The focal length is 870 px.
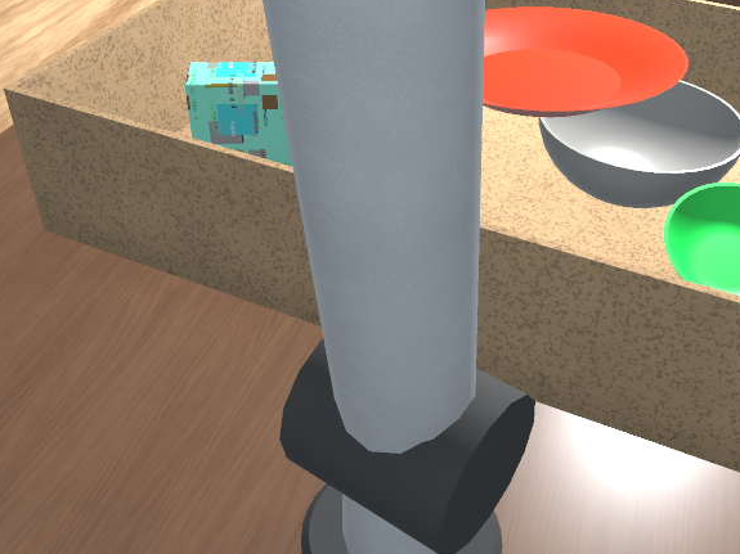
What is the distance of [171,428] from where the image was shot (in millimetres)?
533

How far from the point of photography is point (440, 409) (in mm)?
332

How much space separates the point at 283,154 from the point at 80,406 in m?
0.274

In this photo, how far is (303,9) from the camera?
215 mm

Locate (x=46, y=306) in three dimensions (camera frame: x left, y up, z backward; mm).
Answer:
(227, -21, -619)

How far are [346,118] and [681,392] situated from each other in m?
0.340

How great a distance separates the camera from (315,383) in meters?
0.369

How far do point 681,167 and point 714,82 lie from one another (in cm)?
9.6

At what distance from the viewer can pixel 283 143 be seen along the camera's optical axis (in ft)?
2.338

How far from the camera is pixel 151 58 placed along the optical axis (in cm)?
73.9

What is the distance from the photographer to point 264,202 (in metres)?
0.562

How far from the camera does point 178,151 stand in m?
0.571

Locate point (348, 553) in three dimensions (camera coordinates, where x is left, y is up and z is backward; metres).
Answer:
(0.011, -0.137, -0.426)
